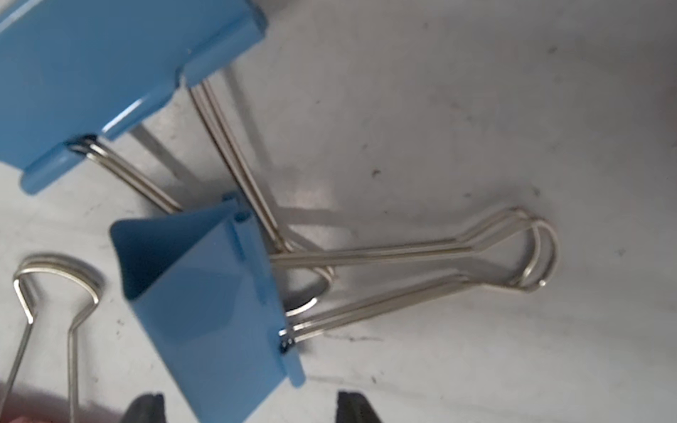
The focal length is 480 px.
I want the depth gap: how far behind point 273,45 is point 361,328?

~1.5 inches.

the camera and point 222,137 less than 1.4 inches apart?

No.

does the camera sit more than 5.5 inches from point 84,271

No.

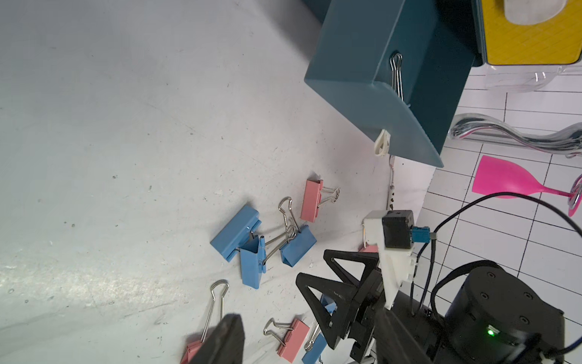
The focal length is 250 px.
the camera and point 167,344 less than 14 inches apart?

Yes.

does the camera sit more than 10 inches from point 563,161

Yes.

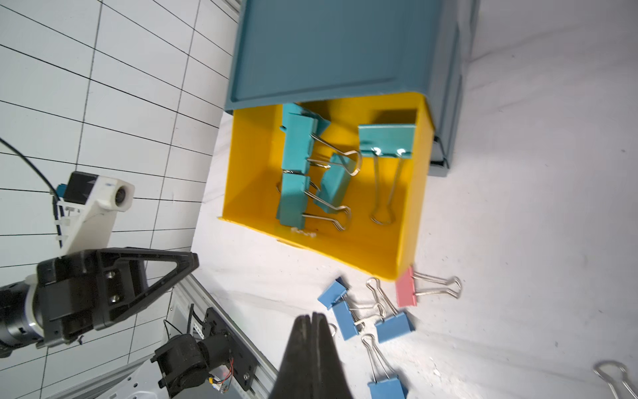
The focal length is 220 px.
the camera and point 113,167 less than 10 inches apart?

No.

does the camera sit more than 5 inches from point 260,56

Yes.

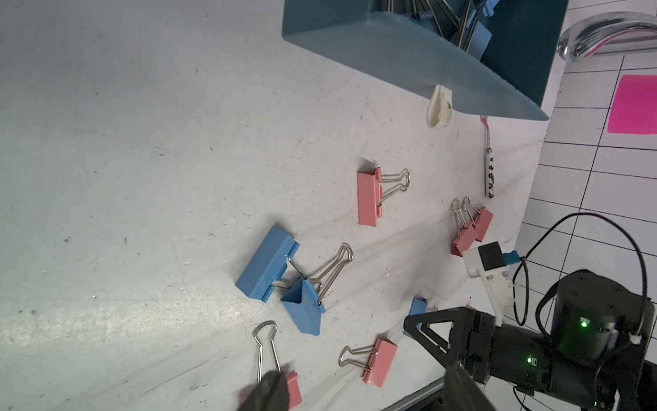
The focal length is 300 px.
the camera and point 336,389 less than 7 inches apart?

No.

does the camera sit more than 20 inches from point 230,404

No.

